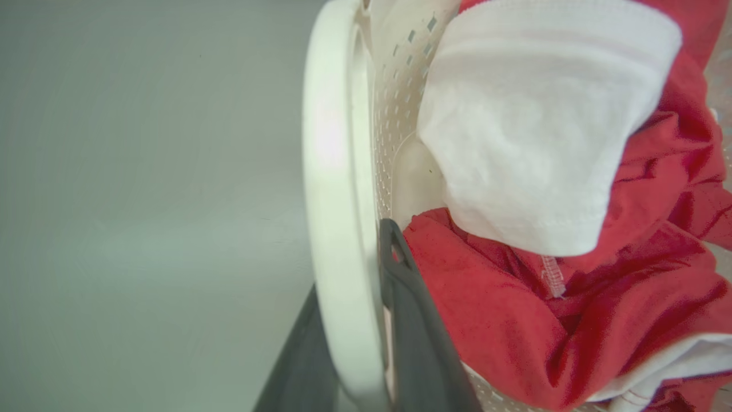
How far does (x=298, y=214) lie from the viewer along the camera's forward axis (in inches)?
14.87

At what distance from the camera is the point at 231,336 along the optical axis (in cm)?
36.0

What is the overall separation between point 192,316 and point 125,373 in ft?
0.377

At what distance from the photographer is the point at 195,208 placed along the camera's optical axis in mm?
370

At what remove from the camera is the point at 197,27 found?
39.1cm

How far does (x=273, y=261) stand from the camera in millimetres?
371

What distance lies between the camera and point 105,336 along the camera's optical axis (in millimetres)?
350

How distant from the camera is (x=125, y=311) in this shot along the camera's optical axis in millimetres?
354

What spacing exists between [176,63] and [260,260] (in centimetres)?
30.4

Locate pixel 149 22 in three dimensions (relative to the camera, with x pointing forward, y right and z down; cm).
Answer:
(38.8, -31.8, -28.9)

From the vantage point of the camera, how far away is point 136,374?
0.348 m

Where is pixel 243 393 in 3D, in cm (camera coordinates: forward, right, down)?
(35.6, -15.9, 22.4)

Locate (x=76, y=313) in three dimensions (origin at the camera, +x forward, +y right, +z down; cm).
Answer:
(35.0, -38.4, 12.3)

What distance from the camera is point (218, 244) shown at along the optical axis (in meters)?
0.368

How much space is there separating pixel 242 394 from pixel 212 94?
1.331ft

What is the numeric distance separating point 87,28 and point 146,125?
18.8 cm

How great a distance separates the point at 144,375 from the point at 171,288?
0.117 m

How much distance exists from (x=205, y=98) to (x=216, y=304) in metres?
0.281
